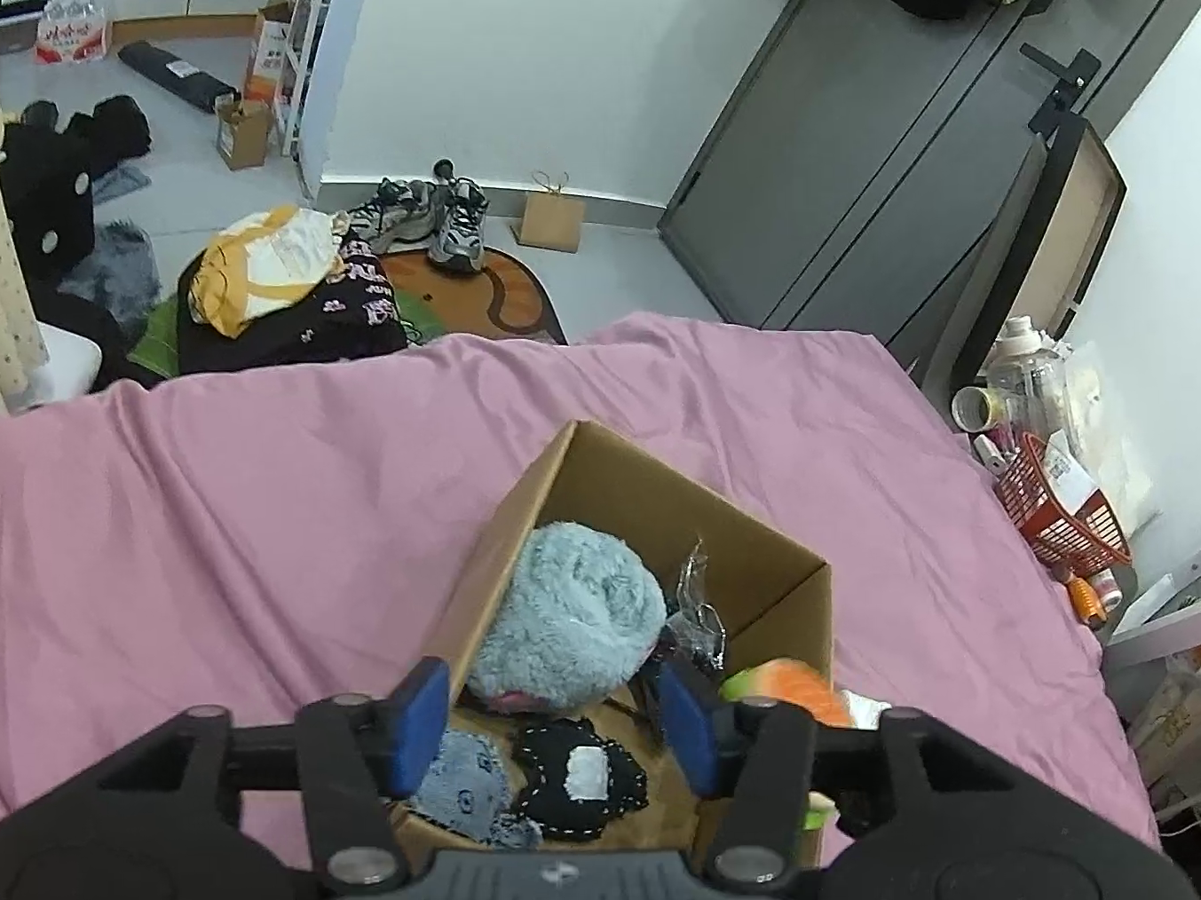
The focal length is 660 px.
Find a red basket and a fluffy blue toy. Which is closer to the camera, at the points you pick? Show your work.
Red basket: at (1088, 540), depth ~ 56.6 cm
Fluffy blue toy: at (580, 617), depth ~ 27.0 cm
Depths: 27.0 < 56.6
Answer: fluffy blue toy
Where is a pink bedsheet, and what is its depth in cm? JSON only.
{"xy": [260, 540], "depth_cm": 30.1}
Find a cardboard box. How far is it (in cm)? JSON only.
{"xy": [768, 588], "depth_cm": 33.5}
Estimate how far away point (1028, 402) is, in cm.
70.9
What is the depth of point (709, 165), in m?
1.462
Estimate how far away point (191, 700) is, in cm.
25.4
